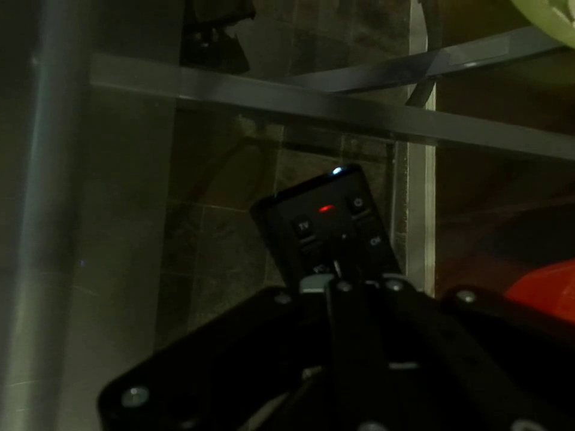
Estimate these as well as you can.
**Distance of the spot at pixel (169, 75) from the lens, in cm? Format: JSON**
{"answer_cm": 20.6}

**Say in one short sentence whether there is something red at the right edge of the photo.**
Yes, a red object is partly visible at the right edge.

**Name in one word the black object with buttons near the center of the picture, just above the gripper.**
Remote

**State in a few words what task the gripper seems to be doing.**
Picking up a remote

